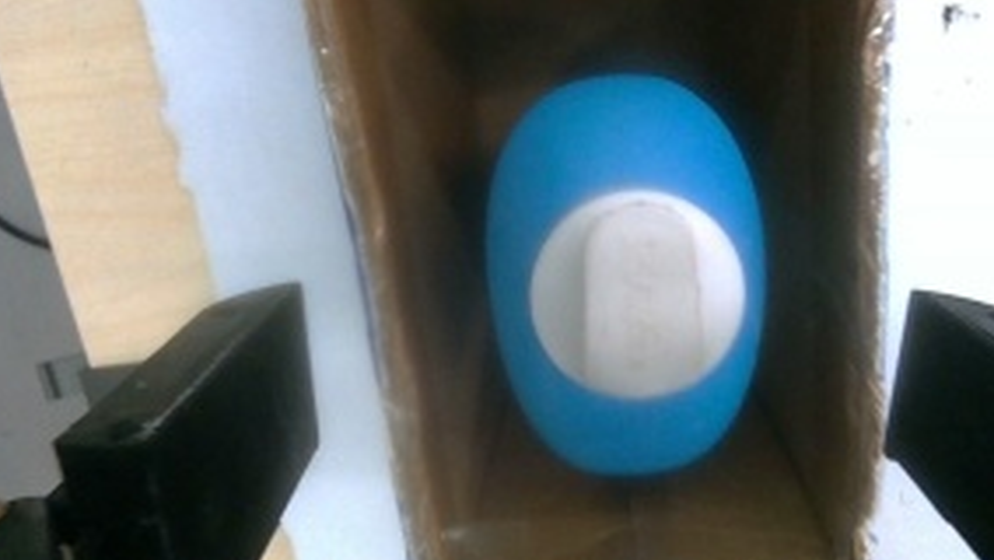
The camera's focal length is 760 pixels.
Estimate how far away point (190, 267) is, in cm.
34.6
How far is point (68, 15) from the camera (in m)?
0.322
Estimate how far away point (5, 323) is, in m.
1.099
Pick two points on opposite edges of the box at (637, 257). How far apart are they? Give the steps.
Physical size ~ 9.8 cm
Edges: (362, 257), (876, 257)
Apparent size = 876 - 362 = 514 px
